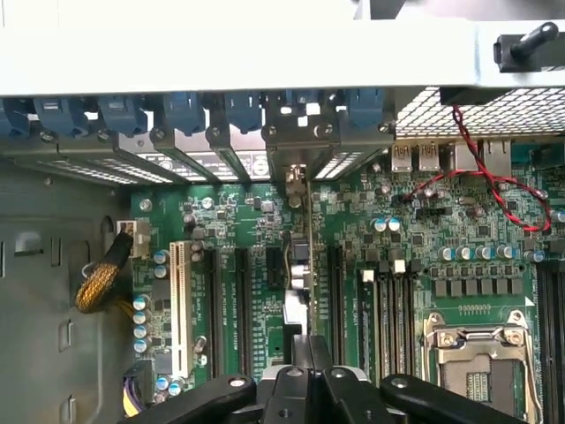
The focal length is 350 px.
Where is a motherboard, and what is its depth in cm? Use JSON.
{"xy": [422, 284], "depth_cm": 23.5}
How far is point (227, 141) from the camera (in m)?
0.128
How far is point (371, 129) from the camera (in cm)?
12.7
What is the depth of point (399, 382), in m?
0.094
